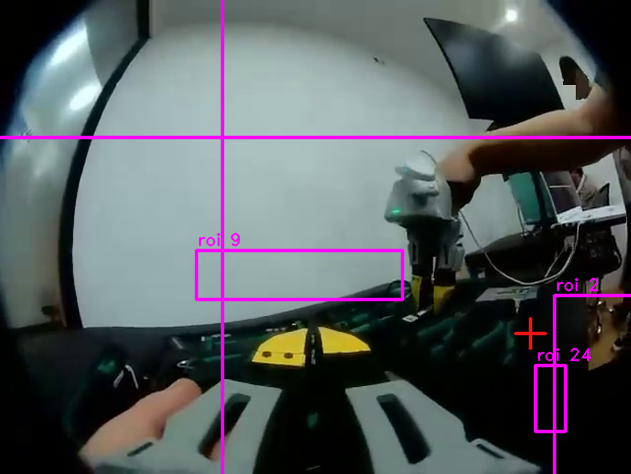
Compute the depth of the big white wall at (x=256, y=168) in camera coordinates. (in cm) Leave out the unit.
65.0
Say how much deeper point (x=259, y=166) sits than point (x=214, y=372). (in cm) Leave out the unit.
49.1
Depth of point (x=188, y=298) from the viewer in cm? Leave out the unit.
49.9
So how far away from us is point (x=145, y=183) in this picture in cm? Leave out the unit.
48.0
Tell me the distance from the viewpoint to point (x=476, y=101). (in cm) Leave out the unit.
33.6
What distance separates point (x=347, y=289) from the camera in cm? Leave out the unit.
71.7
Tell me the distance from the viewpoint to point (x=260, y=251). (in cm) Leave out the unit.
61.6
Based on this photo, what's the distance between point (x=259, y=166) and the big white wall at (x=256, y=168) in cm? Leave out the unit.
1.3
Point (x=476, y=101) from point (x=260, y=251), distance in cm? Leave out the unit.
75.3
